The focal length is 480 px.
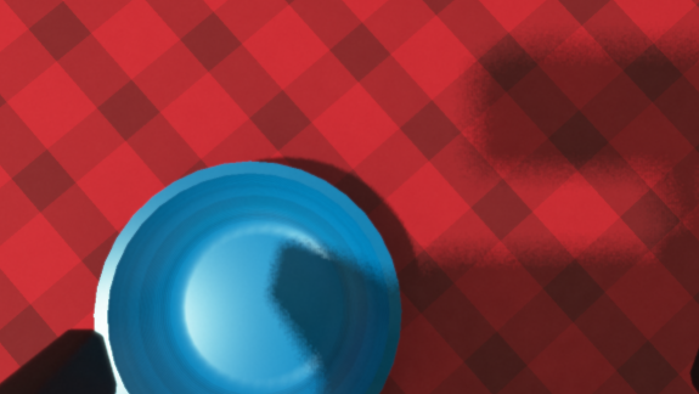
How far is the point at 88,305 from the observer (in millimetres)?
133

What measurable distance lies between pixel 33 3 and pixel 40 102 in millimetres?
29

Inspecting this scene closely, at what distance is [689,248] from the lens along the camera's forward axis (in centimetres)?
13.7

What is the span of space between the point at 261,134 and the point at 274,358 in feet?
0.204

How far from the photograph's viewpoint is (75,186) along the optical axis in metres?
0.136

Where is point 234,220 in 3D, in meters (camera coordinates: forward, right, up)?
(0.131, -0.032, -0.006)

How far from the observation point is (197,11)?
0.140m

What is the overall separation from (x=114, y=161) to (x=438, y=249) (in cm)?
9.5

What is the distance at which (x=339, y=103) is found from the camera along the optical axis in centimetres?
13.9

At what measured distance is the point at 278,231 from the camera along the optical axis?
5.18 inches

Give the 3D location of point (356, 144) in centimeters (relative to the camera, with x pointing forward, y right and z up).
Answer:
(13.8, 0.2, 1.5)

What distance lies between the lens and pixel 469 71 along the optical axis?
140 mm

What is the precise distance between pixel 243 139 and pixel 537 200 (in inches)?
3.40

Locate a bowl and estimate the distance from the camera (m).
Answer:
[249, 300], 0.130 m

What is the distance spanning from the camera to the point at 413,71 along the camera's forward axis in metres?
0.140
